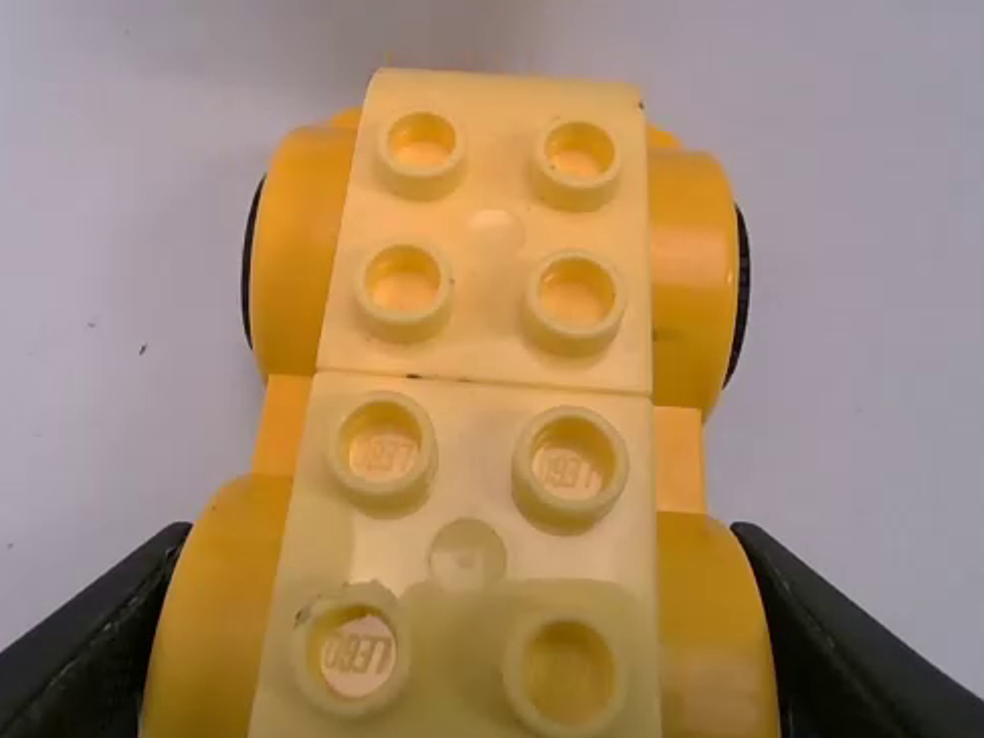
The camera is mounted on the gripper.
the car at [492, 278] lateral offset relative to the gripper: Right by 0.004 m.
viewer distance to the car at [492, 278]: 0.079 m.
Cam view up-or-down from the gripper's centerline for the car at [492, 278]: Up.
